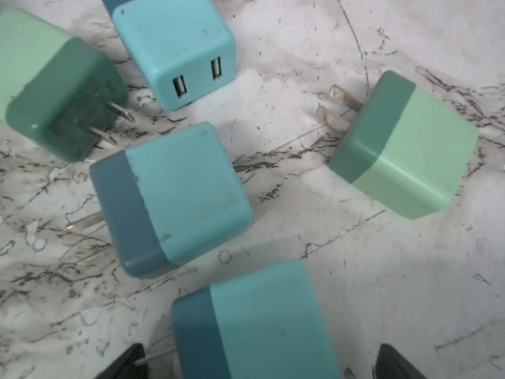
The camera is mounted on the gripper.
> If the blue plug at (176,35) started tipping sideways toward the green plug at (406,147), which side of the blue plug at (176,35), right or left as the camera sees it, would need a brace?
Right.
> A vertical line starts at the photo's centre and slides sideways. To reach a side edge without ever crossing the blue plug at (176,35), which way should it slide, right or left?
Right.
